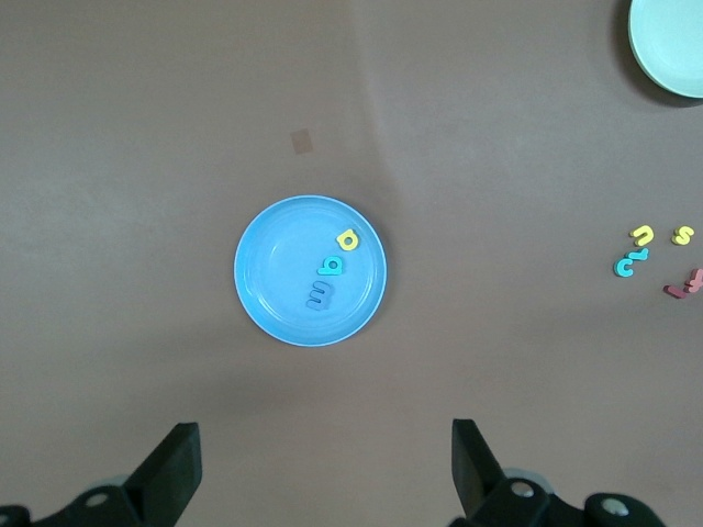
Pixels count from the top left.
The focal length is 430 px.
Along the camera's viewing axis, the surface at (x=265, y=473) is 23.9 inches out.
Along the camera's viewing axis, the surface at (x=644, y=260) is 22.6 inches out.
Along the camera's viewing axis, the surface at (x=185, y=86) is 21.6 inches out.
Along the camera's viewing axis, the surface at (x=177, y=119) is 21.8 inches out.
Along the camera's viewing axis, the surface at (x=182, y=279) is 22.7 inches out.
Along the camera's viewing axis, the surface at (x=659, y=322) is 23.0 inches out.
